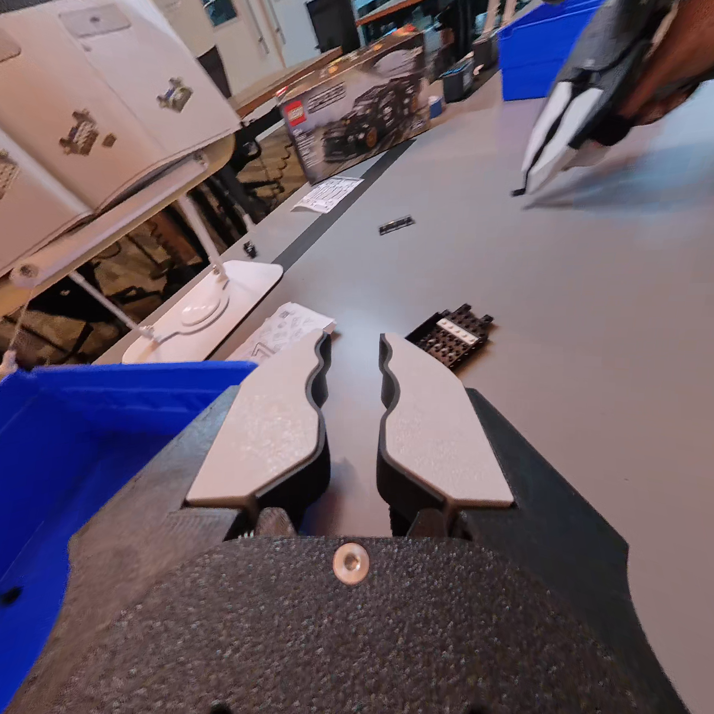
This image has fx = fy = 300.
Along the camera's viewing axis, the toy box at pixel 355,112 is 53.7 cm out.
The surface at 425,3 lies at roughly 232.3 cm from the camera.
The camera sees the blue bin at pixel 96,417 at a depth of 31.0 cm.
From the lens, the surface at 123,158 is about 26.9 cm away.
